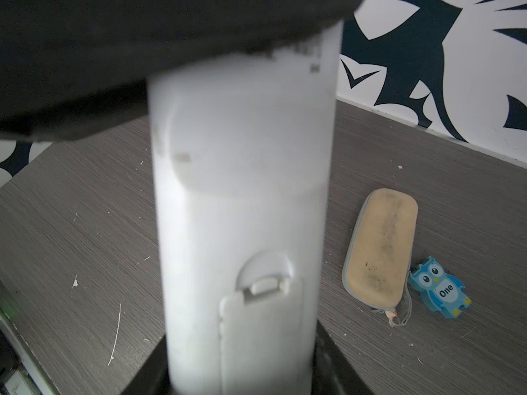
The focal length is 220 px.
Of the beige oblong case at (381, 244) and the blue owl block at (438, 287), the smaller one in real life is the blue owl block.
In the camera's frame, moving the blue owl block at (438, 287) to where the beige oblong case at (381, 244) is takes 7.8 cm left, 5.6 cm up and 0.7 cm forward.
